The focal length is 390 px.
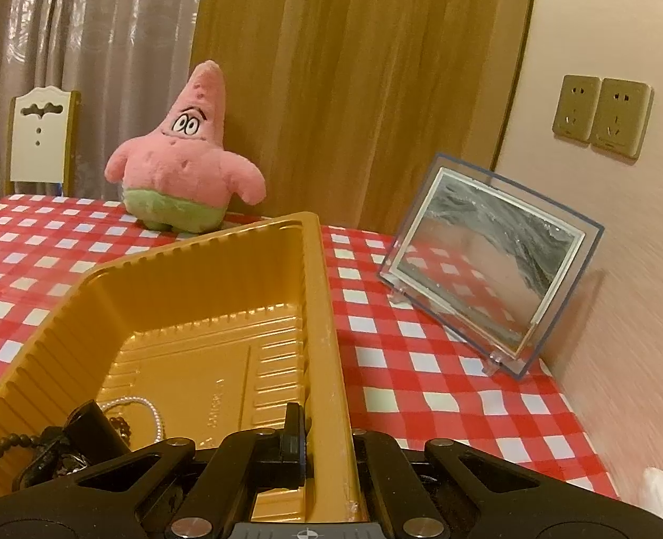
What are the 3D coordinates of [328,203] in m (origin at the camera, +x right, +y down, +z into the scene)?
(-0.004, -0.105, 0.627)

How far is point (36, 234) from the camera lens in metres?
0.445

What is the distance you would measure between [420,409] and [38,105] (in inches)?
65.32

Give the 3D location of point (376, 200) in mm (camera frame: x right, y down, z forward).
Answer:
(73, -112, 627)

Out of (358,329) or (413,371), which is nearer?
(413,371)

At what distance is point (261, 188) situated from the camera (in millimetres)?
510

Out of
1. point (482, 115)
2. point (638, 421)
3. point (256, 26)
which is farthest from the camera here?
point (482, 115)

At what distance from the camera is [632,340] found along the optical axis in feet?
0.918

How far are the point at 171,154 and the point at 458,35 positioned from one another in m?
0.454

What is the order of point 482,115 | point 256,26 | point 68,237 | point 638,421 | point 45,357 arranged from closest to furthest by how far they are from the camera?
point 45,357, point 638,421, point 68,237, point 256,26, point 482,115

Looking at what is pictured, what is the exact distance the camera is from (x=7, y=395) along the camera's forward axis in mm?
154

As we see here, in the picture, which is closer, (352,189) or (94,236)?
(94,236)

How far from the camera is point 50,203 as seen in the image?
545 millimetres

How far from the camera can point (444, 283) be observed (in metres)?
0.420

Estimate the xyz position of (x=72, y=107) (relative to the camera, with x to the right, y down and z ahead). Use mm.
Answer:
(-942, -641, 1153)

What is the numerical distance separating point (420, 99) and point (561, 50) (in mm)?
236

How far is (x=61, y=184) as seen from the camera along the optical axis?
125.9 centimetres

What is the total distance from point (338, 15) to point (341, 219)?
330 millimetres

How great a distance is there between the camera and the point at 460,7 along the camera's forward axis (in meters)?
0.488

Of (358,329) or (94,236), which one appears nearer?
(358,329)

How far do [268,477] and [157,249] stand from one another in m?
0.264

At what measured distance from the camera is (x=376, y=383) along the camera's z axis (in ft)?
1.053

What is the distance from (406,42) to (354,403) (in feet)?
1.666
